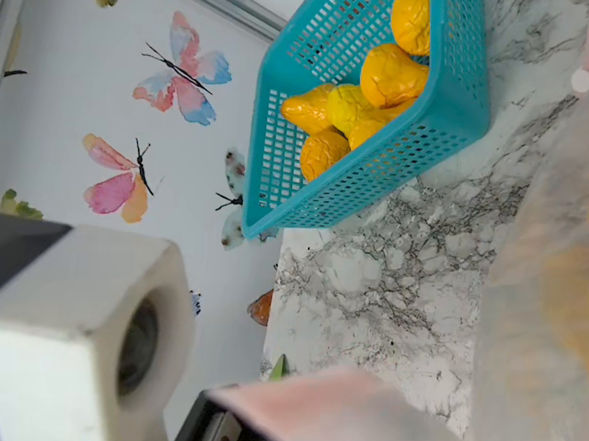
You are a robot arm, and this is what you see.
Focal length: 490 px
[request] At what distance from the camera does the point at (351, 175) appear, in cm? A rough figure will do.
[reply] Somewhere near 48 cm.
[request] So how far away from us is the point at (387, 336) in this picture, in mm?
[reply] 485 mm or so.
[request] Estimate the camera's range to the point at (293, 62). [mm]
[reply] It's roughly 692 mm from the lens.
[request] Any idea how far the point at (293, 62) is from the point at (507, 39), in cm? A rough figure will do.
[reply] 32 cm or so.
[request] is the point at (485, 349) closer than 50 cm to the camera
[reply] Yes
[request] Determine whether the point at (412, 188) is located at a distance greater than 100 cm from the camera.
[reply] No
